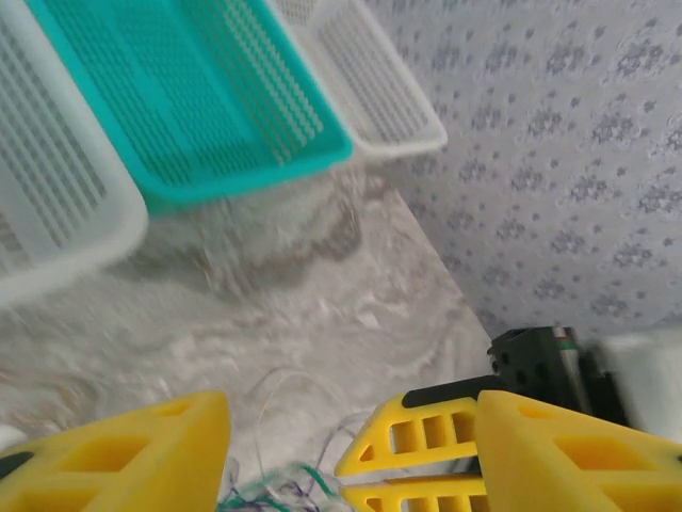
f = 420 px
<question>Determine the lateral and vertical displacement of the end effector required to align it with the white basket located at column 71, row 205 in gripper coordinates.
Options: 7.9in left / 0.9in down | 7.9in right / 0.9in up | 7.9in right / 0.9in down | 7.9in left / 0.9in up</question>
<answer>7.9in left / 0.9in down</answer>
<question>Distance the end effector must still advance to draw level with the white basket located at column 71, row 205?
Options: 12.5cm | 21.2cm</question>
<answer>21.2cm</answer>
